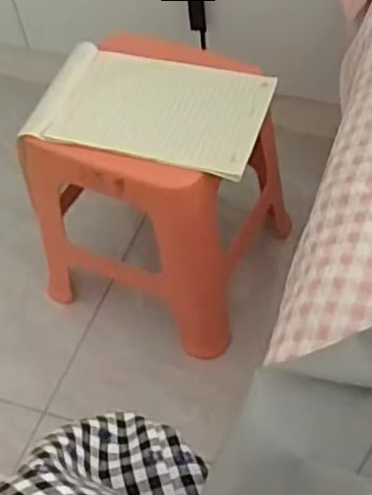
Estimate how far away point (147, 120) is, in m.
0.908
